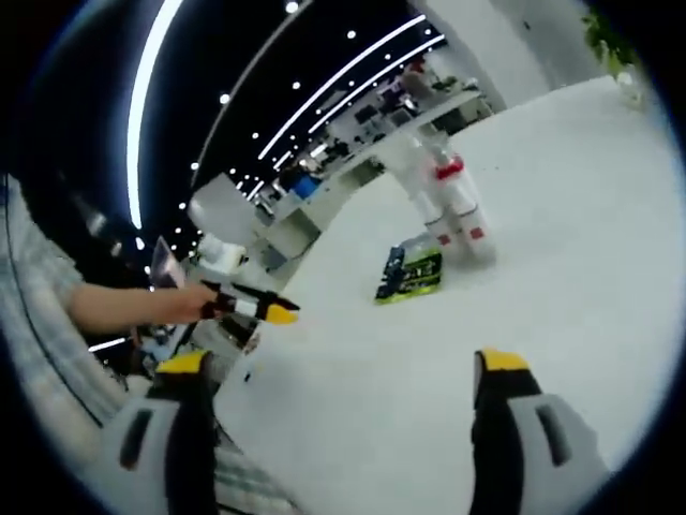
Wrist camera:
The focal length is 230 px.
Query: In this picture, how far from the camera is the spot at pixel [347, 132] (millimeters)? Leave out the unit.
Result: 4949
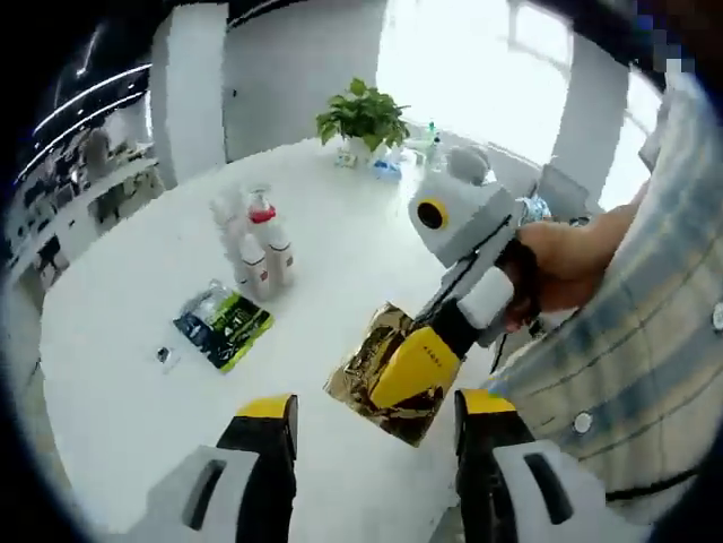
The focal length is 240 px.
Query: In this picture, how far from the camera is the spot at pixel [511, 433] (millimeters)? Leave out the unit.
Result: 64
